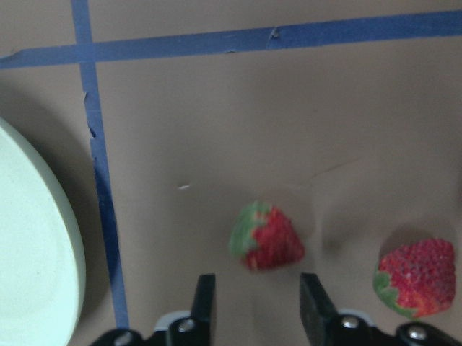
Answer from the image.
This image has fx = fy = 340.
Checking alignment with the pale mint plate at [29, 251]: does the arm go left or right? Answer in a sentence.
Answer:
The pale mint plate at [29, 251] lies to the gripper's left.
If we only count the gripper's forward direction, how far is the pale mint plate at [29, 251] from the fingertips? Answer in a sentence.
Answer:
Along the tool axis, the pale mint plate at [29, 251] sits beyond the tool tip by 4.7 centimeters.
